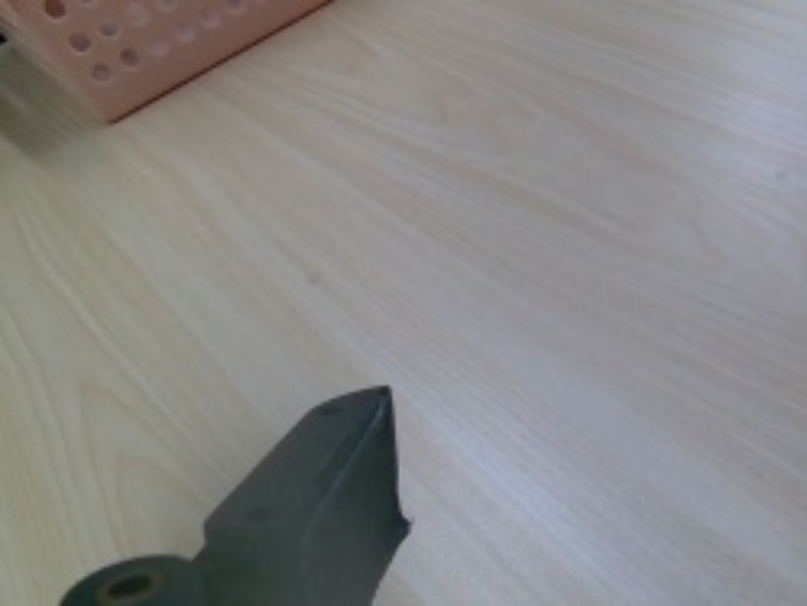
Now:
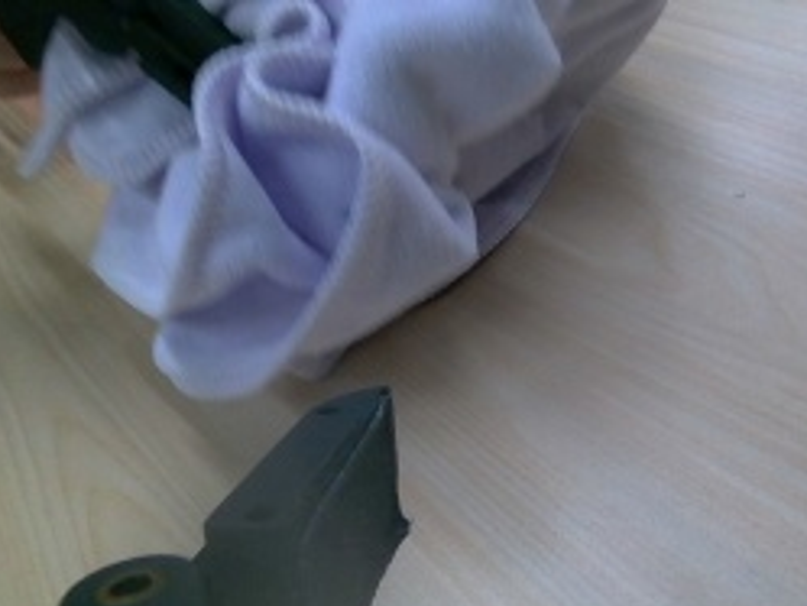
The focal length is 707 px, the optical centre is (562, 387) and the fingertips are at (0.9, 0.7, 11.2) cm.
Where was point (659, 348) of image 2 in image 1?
[702, 327]
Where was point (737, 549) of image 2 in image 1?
[785, 533]
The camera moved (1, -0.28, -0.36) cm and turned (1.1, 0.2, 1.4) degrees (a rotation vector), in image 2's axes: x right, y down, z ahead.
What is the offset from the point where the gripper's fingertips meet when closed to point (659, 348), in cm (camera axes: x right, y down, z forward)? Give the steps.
Same point in image 1: (702, 327)
Lens distortion: small
Corrected for the turn = (702, 327) rotated by (-1.1, -0.2, -1.4) degrees = (698, 337)
Disparity in x = 698 - 659 = 39 px
Pixels from centre = 698 - 562 = 136 px
Depth = (focal length * move right - pixels from centre * move ahead) / disparity = (707 * 1 - 136 * (-0.36)) / 39 = (707 - (-48.96)) / 39 = 755.96 / 39 = 19.4 cm
Right of the camera = (x - centre x) * depth / focal length = (659 - 562) * 19.4 / 707 = 2.7 cm
Down from the camera = (y - centre y) * depth / focal length = (348 - 387) * 19.4 / 707 = -1.1 cm
Offset = (right, down, depth) - fingertips = (2.7, -1.1, 19.4) - (0.9, 0.7, 11.2) = (1.8, -1.8, 8.2) cm
Between the fingers? no
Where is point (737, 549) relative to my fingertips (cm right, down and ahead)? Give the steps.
Same point in image 1: (785, 533)
Lens distortion: small
Corrected for the turn = (785, 533) rotated by (-1.1, -0.2, -1.4) degrees = (787, 542)
Disparity in x = 787 - 737 = 50 px
Pixels from centre = 787 - 562 = 225 px
Depth = (focal length * move right - pixels from centre * move ahead) / disparity = (707 * 1 - 225 * (-0.36)) / 50 = (707 - (-81)) / 50 = 788 / 50 = 15.8 cm
Right of the camera = (x - centre x) * depth / focal length = (737 - 562) * 15.8 / 707 = 3.9 cm
Down from the camera = (y - centre y) * depth / focal length = (549 - 387) * 15.8 / 707 = 3.6 cm
Offset = (right, down, depth) - fingertips = (3.9, 3.6, 15.8) - (0.9, 0.7, 11.2) = (3.0, 2.9, 4.6) cm
Between the fingers? no
